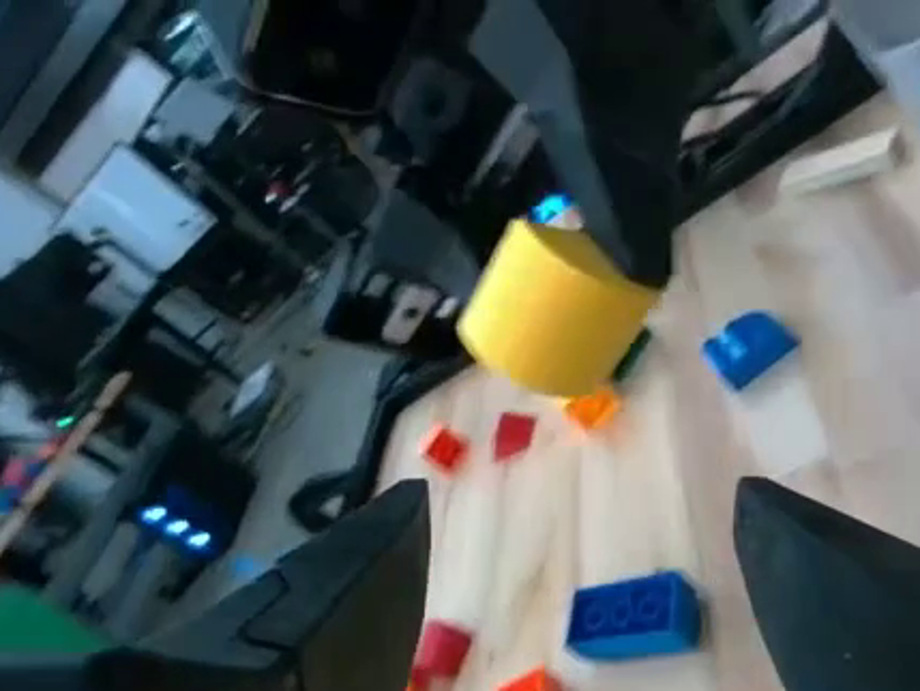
Suppose each object is pasted where the other one was. Is the thin blue block at pixel (635, 614) now to the right or left of the red block at pixel (447, 642)? Answer in JSON.
=> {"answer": "left"}
Looking at this photo, which side of the thin blue block at pixel (635, 614) holds the red block at pixel (447, 642), right or left? Answer in JSON.
=> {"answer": "left"}
